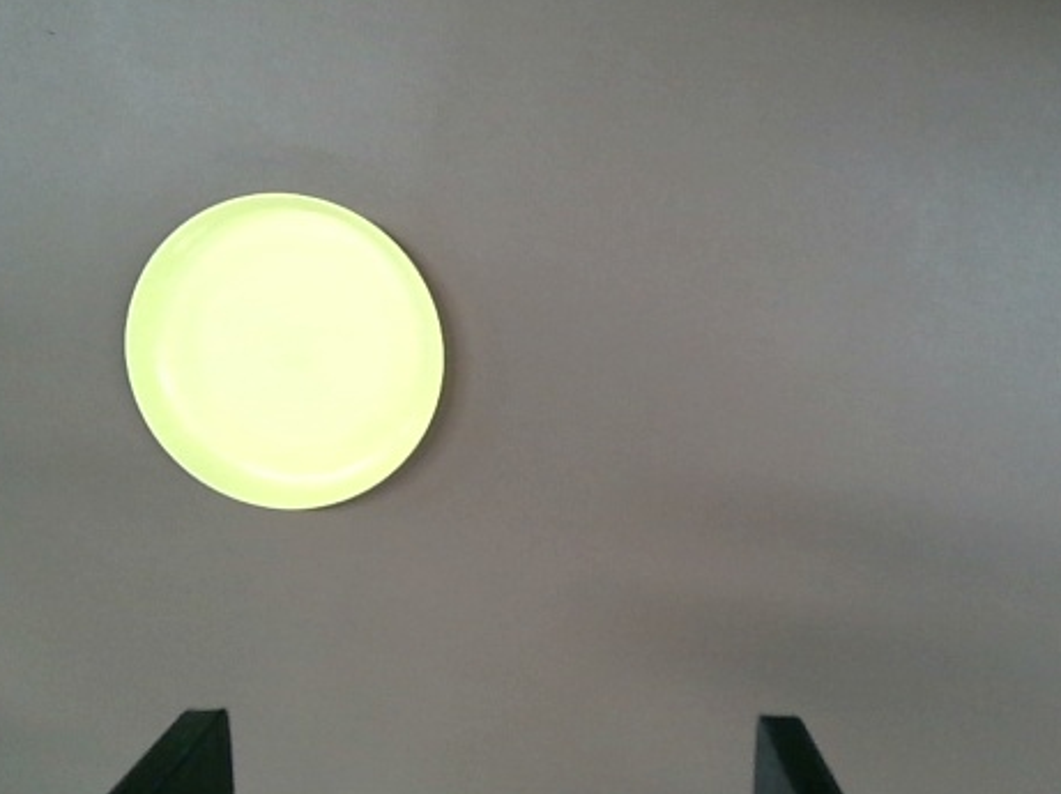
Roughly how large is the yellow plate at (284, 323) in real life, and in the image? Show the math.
True span ~ 18.5 cm
Edges: (125, 350), (443, 350)
Apparent span = 443 - 125 = 318 px
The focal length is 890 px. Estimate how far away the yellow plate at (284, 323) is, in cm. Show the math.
Depth = focal length * true span / apparent span = 890 * 18.5 / 318 = 51.8 cm
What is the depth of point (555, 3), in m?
0.498
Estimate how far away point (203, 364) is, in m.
0.525
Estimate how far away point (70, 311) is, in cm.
52.2
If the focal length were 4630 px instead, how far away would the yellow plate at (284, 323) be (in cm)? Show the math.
Depth = focal length * true span / apparent span = 4630 * 18.5 / 318 = 269.4 cm
